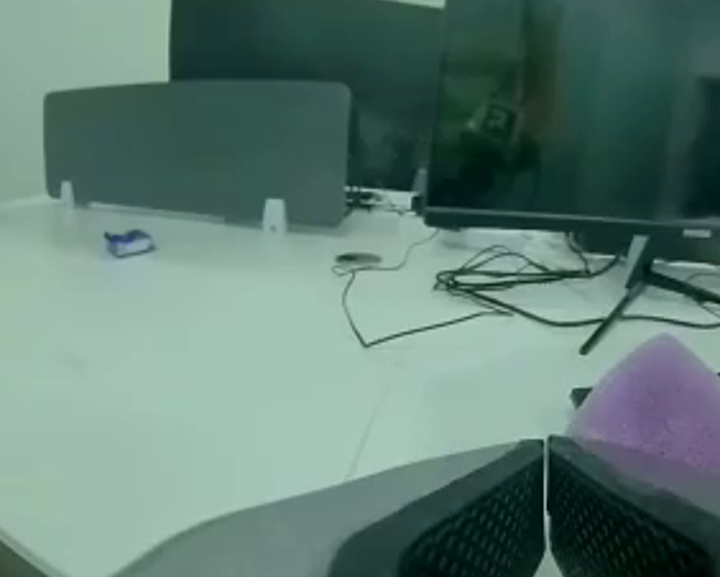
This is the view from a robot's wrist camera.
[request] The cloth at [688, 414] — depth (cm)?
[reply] Its depth is about 8cm.
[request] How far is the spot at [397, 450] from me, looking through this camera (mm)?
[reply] 236mm, roughly.
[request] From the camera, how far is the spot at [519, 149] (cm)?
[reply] It's 30cm away.
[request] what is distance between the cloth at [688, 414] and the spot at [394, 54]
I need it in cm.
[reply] About 86cm.
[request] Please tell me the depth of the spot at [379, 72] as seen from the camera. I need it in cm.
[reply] 78cm from the camera.
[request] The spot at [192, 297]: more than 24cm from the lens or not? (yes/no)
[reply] yes
